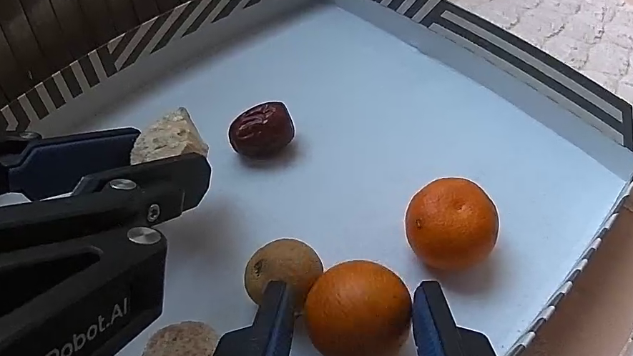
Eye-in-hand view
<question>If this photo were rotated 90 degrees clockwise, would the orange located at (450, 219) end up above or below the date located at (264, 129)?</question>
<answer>Below.</answer>
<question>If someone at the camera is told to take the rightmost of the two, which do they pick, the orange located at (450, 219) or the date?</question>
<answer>The orange.</answer>
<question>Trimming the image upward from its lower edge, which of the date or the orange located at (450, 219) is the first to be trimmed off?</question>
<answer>The orange.</answer>
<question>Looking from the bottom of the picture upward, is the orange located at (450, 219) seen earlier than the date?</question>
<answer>Yes.</answer>
